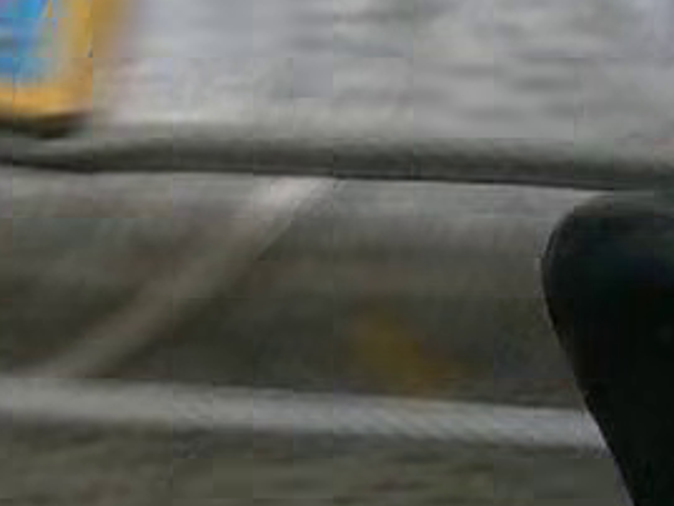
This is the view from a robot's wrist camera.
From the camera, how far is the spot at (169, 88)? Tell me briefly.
Close to 260 mm.
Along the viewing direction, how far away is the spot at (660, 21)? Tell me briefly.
The depth is 302 mm.
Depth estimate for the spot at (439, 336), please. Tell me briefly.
It's about 256 mm away.
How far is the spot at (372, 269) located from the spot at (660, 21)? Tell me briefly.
They're about 121 mm apart.
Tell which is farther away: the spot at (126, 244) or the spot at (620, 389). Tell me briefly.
The spot at (126, 244) lies farther out.
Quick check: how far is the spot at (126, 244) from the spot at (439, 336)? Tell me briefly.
The distance is about 79 mm.
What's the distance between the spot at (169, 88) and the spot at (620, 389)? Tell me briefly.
I get 187 mm.
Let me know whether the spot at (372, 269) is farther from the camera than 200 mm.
Yep
